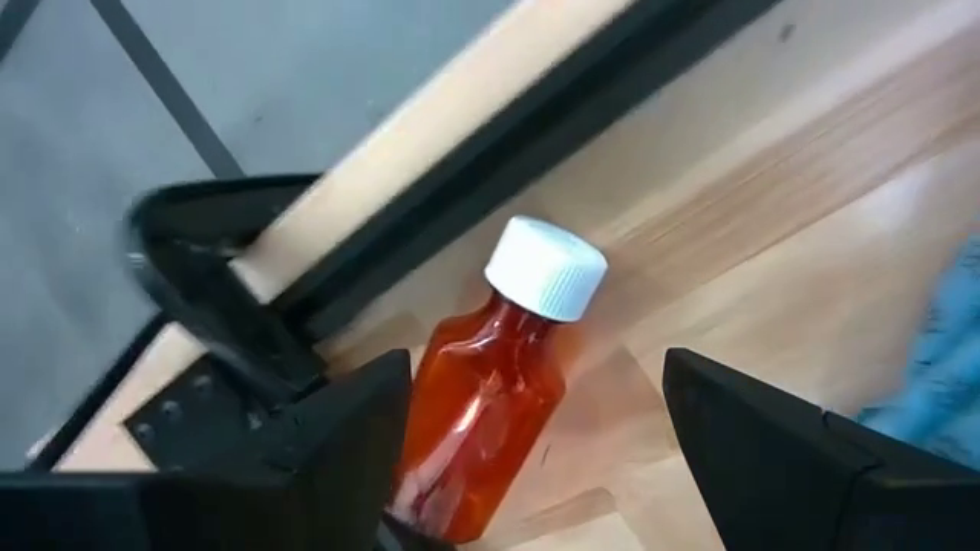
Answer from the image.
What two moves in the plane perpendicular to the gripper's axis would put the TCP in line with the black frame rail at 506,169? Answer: left by 7 millimeters and up by 38 millimeters
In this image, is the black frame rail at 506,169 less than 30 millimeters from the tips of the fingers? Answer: no
